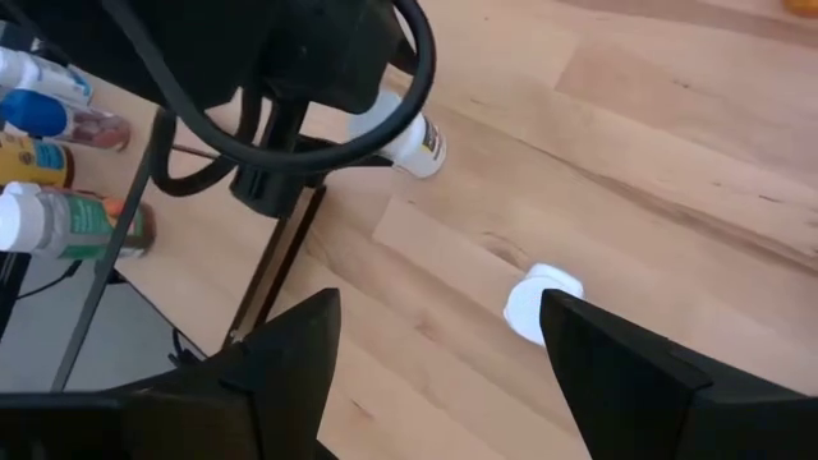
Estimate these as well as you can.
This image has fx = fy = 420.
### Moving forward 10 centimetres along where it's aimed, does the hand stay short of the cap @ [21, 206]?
Yep

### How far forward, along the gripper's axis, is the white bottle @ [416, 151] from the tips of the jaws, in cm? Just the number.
22.0

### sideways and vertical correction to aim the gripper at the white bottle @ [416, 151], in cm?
left: 0.3; up: 0.4

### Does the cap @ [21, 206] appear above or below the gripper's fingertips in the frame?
Above

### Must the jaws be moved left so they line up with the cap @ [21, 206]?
Yep

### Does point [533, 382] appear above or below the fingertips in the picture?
Below

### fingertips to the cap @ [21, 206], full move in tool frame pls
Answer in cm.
left: 33.7; down: 4.5; forward: 24.0

